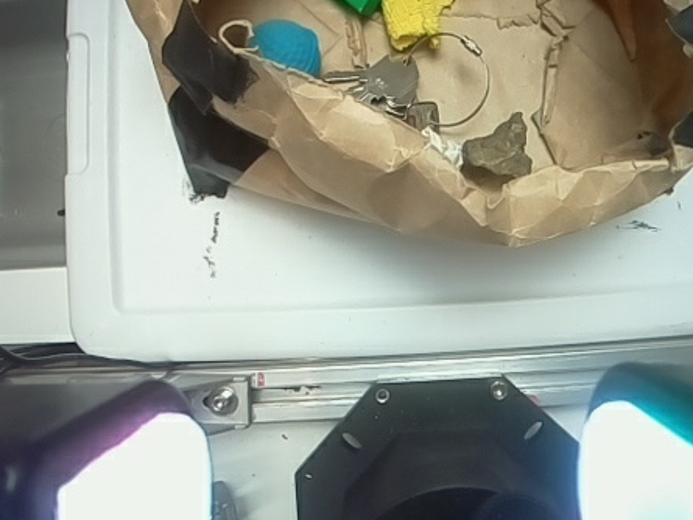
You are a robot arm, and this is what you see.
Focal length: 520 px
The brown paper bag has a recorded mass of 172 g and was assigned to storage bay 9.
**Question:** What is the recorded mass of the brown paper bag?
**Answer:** 172 g.

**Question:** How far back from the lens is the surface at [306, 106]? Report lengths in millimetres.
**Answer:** 181

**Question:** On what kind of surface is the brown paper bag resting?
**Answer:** A smooth white surface with a raised rim.

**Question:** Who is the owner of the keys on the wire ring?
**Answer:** The photo does not show who owns the keys.

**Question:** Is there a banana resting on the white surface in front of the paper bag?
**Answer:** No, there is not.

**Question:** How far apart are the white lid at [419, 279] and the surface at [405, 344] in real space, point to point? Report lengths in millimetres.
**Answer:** 36

